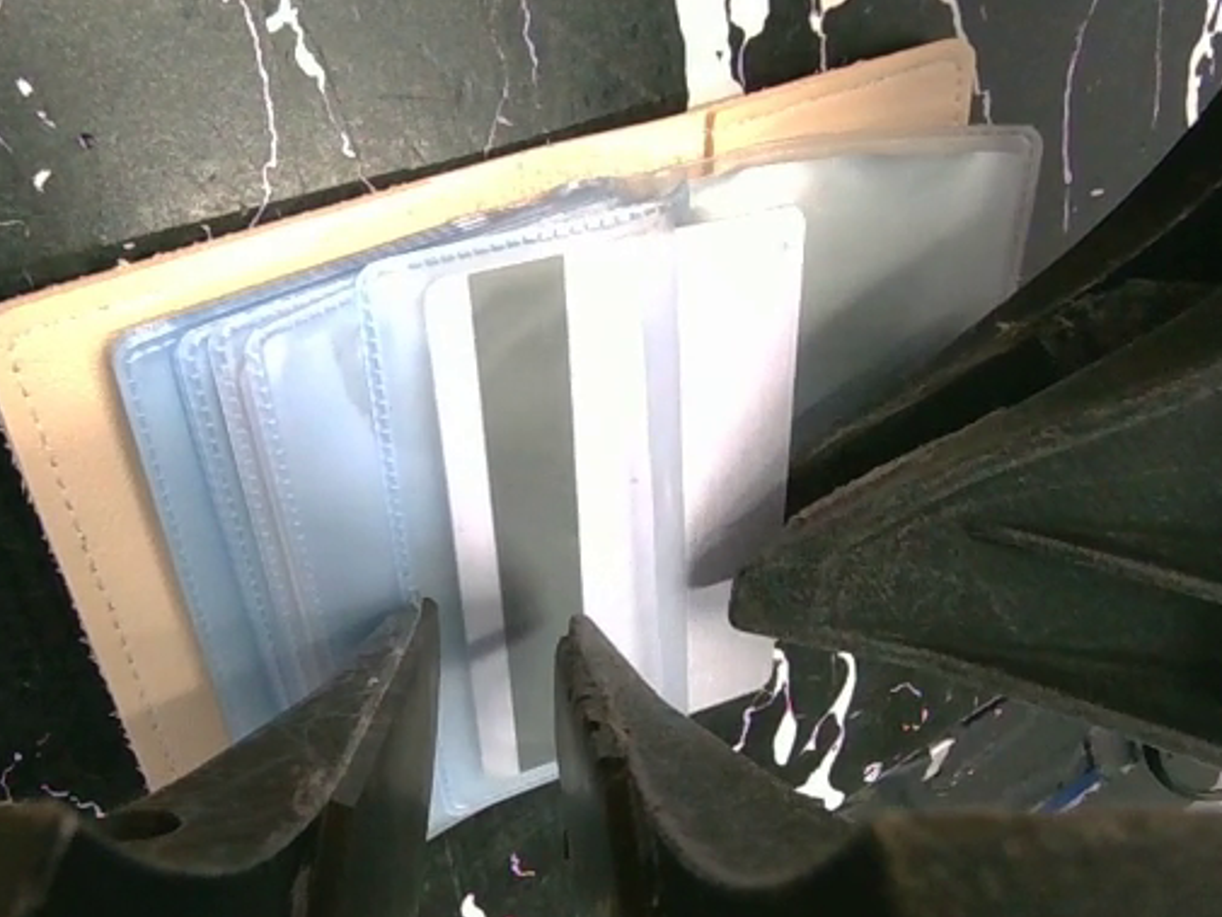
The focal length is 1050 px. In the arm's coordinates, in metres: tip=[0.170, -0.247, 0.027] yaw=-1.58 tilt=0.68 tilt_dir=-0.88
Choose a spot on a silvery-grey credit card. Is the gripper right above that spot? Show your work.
Silvery-grey credit card: at (598, 446)
Spot straight below the gripper: (471, 614)
Offset right in the picture ~ 0.020 m
Offset up in the picture ~ 0.022 m
Picture right, in the arm's axes = (cos(yaw), sin(yaw)) = (cos(-1.58), sin(-1.58)) = (-0.009, -1.000)
Picture up, in the arm's axes = (-sin(yaw), cos(yaw)) = (1.000, -0.009)
Move = offset right * picture right + offset up * picture up = 0.020 * (-0.009, -1.000) + 0.022 * (1.000, -0.009) = (0.022, -0.020) m
Goal = tip + move = (0.170, -0.247) + (0.022, -0.020) = (0.192, -0.267) m
Length of the move = sqrt(0.022**2 + (-0.020)**2) = 0.030 m
Lined up (within 0.02 m)? 0.030 >= 0.02, so no
